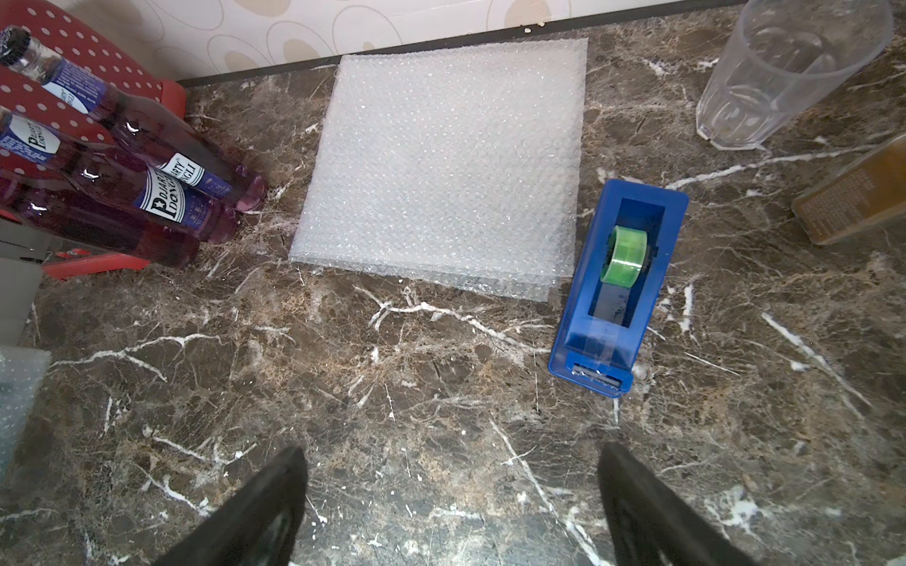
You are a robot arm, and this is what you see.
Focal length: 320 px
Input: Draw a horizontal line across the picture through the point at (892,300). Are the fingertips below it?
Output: Yes.
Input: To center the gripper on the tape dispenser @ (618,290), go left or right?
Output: That's right.
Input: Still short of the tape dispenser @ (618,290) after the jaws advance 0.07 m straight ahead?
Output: yes
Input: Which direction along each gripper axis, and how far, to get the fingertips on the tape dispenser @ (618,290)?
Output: It's 0.122 m to the right, 0.022 m down and 0.146 m forward in the gripper's frame.
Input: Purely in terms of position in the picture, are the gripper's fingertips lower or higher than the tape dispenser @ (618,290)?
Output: The gripper's fingertips are lower in the picture.
